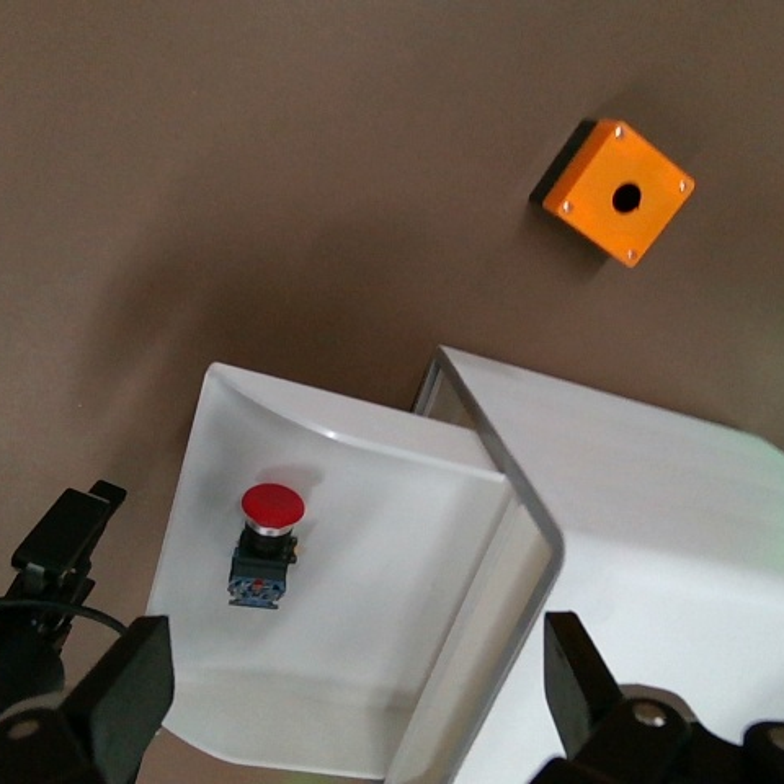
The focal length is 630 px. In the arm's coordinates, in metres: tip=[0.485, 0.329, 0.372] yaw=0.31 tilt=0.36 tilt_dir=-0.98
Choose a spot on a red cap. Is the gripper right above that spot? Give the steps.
Red cap: pixel (271, 505)
Spot straight below the gripper: (331, 260)
Gap right in the image ≈ -0.047 m
Gap up in the image ≈ -0.113 m
Image right, in the arm's axes = (cos(yaw), sin(yaw)) = (cos(0.31), sin(0.31)) = (0.952, 0.305)
Image up, in the arm's axes = (-sin(yaw), cos(yaw)) = (-0.305, 0.952)
Move = gap right * image right + gap up * image up = -0.047 * (0.952, 0.305) + (-0.113) * (-0.305, 0.952) = (-0.010, -0.122) m
Target = tip + move = (0.485, 0.329) + (-0.010, -0.122) = (0.475, 0.207) m
Length of the move = sqrt((-0.010)^2 + (-0.122)^2) = 0.122 m
Lined up (within 0.02 m)? 0.122 >= 0.02, so no
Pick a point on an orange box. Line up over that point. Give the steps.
Orange box: pixel (610, 183)
Spot straight below the gripper: (331, 260)
Gap right in the image ≈ 0.199 m
Gap up in the image ≈ 0.062 m
Image right, in the arm's axes = (cos(yaw), sin(yaw)) = (cos(0.31), sin(0.31)) = (0.952, 0.305)
Image up, in the arm's axes = (-sin(yaw), cos(yaw)) = (-0.305, 0.952)
Move = gap right * image right + gap up * image up = 0.199 * (0.952, 0.305) + 0.062 * (-0.305, 0.952) = (0.171, 0.120) m
Target = tip + move = (0.485, 0.329) + (0.171, 0.120) = (0.656, 0.449) m
Length of the move = sqrt(0.171^2 + 0.120^2) = 0.209 m
Lined up before moving (within 0.02 m)? 0.209 >= 0.02, so no
